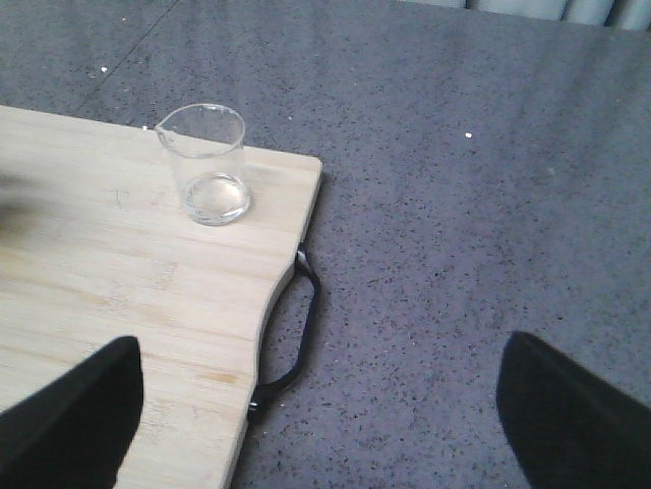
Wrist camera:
Depth estimate for the surface at <199, 344>, please. In meters, please. Leave out the unit.
Answer:
0.260
Distance of the surface at <464, 265> from the lens? In meters, please. Leave out the unit.
Answer:
0.327
Which is the far one, the surface at <43, 408> or the surface at <267, 169>?
Answer:
surface at <267, 169>
Please tell me whether the surface at <61, 417> or the surface at <95, 186> is farther from the camera.
Answer:
surface at <95, 186>
Find the distance between the surface at <267, 169> and the surface at <43, 408>. In meters, please. Leave out the unit.
Answer:
0.282
Depth to the surface at <35, 246>, please. In meters, please. Leave out the unit.
Answer:
0.299
